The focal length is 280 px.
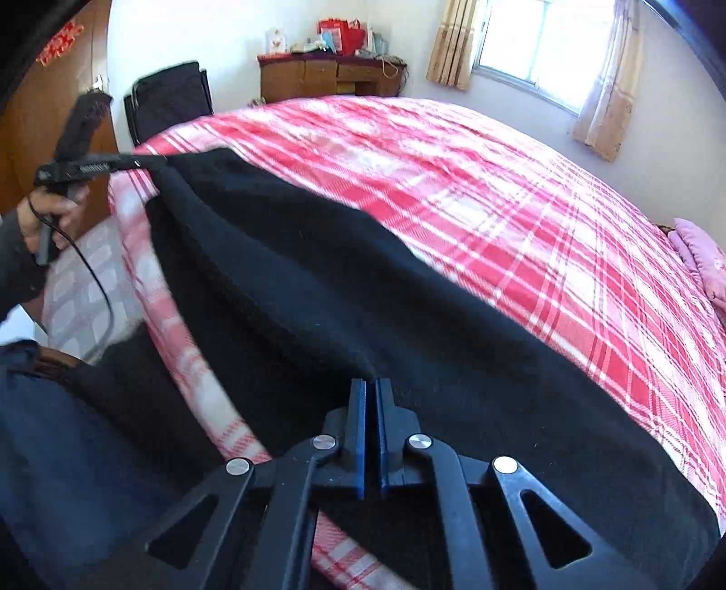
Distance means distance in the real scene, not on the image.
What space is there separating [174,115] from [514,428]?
6.970 ft

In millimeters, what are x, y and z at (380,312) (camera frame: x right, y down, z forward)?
(10, 0, 176)

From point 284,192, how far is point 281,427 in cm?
19.7

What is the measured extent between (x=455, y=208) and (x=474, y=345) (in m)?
0.216

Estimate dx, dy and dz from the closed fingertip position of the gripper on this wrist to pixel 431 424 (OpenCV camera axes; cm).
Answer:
(3.4, 2.2, 0.5)

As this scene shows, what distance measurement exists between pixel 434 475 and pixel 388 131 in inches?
24.13

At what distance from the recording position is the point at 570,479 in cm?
11.0

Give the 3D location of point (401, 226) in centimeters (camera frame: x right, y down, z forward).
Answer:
(3.7, -8.7, 27.3)

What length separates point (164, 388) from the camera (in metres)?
0.173

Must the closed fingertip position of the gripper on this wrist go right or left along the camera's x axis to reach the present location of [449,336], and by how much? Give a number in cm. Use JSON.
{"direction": "right", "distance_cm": 5.2}

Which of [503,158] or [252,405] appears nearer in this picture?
[252,405]

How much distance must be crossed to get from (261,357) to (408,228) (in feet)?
0.633

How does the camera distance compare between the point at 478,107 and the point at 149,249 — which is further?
the point at 478,107

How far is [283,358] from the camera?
157mm

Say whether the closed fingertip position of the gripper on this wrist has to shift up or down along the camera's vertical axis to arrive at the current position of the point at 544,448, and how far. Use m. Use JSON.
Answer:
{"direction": "down", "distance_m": 0.044}

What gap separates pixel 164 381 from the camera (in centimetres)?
17.7

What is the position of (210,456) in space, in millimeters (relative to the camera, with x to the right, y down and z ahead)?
(-106, 100, 152)

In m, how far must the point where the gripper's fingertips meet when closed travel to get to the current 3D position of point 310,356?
0.036

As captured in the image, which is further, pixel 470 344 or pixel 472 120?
pixel 472 120

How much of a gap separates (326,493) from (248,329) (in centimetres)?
12.8

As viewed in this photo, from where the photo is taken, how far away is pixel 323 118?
0.509m

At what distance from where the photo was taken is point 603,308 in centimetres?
23.7

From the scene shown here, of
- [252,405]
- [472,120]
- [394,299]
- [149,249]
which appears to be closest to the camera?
[252,405]

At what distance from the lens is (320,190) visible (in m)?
0.298

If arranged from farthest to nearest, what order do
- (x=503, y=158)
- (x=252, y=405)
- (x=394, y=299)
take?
1. (x=503, y=158)
2. (x=394, y=299)
3. (x=252, y=405)

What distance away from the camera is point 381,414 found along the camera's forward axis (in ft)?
0.305

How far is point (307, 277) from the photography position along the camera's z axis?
0.182 m
